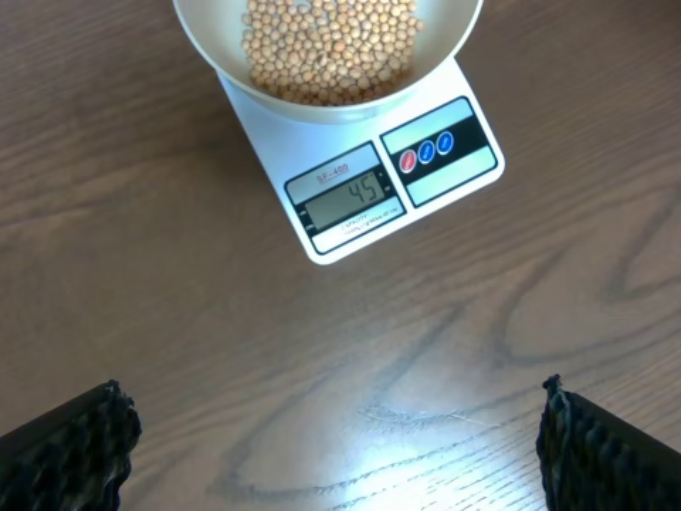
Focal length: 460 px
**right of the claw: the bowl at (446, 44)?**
yes

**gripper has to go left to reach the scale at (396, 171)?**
no

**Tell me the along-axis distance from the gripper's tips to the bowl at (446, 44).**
approximately 20.5 cm

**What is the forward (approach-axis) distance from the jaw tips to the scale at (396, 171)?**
approximately 23.7 cm

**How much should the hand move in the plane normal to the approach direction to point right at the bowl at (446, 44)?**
5.7 cm right; 6.6 cm up

